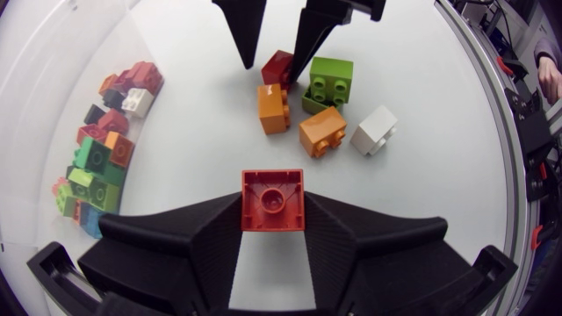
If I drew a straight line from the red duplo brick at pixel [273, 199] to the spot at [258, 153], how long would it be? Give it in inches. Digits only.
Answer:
2.8
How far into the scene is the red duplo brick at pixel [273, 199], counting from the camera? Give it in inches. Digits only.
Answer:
4.2
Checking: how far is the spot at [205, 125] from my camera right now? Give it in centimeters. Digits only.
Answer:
19.3
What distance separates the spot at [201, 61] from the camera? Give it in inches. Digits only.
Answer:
9.2
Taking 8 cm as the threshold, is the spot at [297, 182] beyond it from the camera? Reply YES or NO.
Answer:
YES
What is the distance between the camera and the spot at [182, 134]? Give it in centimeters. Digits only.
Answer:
19.3
